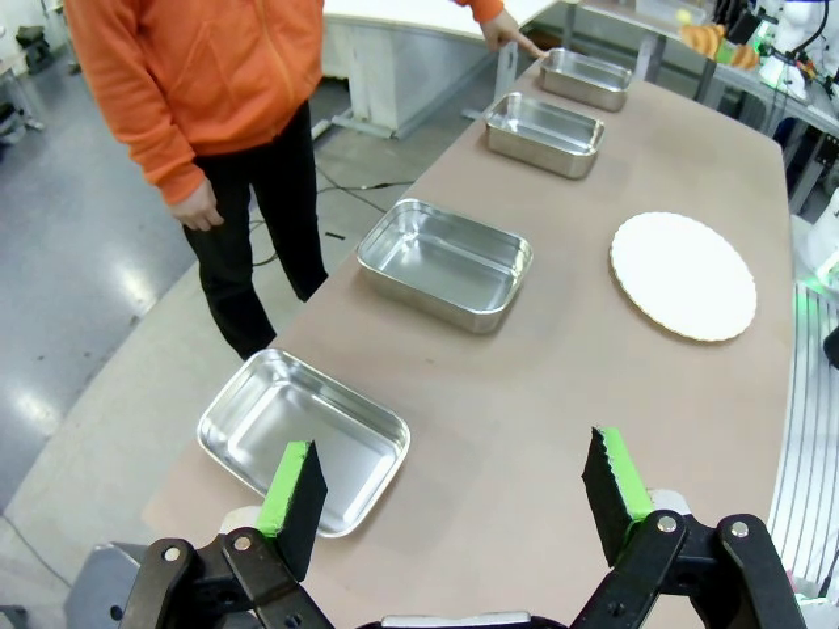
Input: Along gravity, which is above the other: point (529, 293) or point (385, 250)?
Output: Point (385, 250)
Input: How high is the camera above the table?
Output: About 45.0 cm
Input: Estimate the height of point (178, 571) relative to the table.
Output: About 35.5 cm
